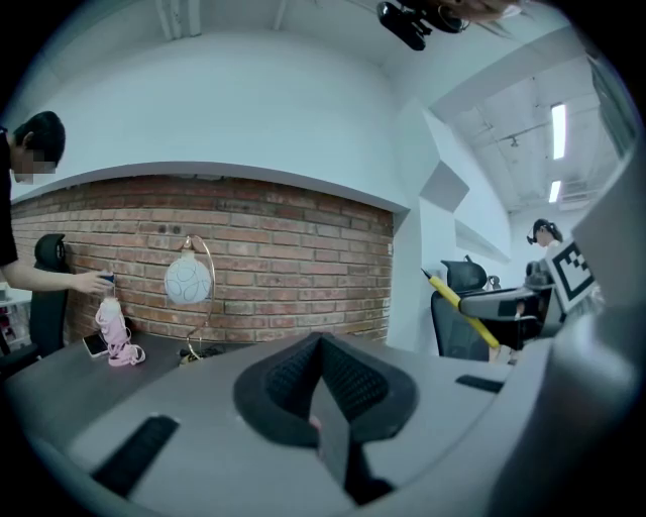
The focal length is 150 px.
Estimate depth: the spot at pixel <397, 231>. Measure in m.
about 0.820 metres

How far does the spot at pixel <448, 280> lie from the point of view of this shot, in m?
about 0.559 metres

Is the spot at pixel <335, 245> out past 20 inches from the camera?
yes

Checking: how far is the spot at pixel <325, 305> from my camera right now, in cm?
about 67.6 centimetres

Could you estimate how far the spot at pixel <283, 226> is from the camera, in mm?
about 621 millimetres

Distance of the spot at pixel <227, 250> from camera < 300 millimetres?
no

